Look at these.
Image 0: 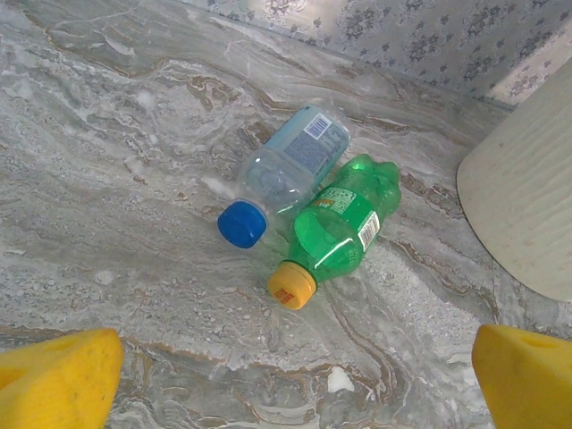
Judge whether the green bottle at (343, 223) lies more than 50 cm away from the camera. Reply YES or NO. NO.
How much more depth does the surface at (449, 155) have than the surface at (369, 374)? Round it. Around 20 cm.
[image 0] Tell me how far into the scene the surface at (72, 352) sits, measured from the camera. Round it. Around 8 cm.
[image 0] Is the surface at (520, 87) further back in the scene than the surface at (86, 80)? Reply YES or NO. YES.
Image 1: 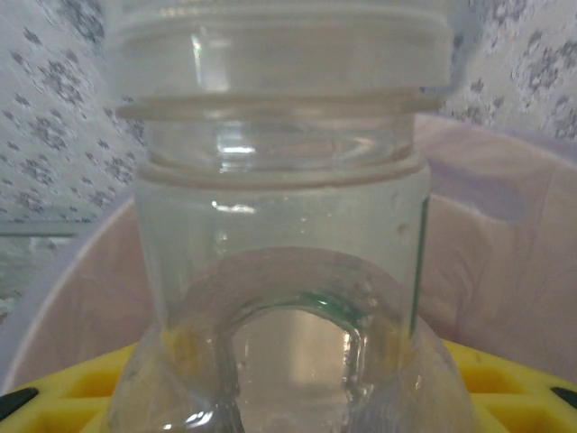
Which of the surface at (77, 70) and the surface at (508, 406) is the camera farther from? The surface at (77, 70).
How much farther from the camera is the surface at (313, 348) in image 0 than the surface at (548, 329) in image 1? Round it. 6 cm.
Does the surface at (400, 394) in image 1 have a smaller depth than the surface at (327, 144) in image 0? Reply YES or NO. YES.
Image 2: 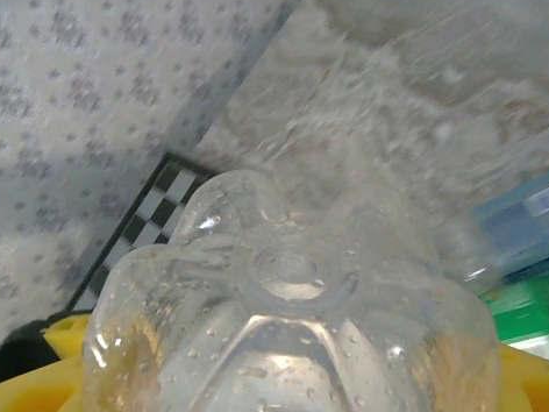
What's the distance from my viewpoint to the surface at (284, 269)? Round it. Around 7 cm.
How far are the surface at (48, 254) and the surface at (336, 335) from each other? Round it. Around 70 cm.
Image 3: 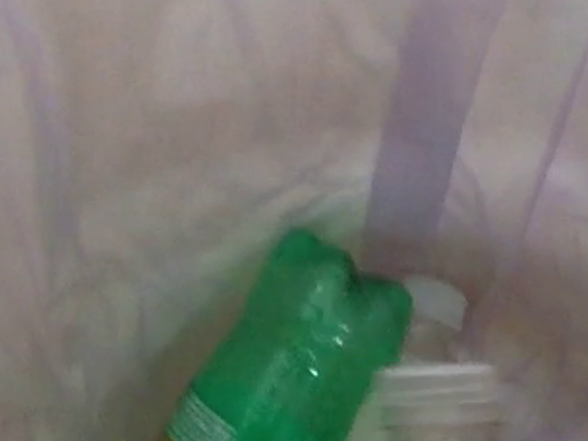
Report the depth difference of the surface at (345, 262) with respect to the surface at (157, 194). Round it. Around 7 cm.
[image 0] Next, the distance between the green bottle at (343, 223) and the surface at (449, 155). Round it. Around 29 cm.
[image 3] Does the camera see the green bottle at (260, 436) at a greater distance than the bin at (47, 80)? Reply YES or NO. YES.
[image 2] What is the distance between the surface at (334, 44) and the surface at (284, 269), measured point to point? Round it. Around 58 cm.
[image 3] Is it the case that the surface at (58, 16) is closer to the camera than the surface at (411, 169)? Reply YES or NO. YES.
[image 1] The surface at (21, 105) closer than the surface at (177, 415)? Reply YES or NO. NO.
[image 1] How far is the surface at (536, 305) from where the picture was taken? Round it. Around 20 cm.
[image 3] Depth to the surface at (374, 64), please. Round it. Around 19 cm.
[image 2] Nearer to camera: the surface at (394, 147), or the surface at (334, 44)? The surface at (394, 147).
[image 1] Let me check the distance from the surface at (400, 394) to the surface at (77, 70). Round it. Around 39 cm.
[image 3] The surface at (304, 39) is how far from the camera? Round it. Around 18 cm.
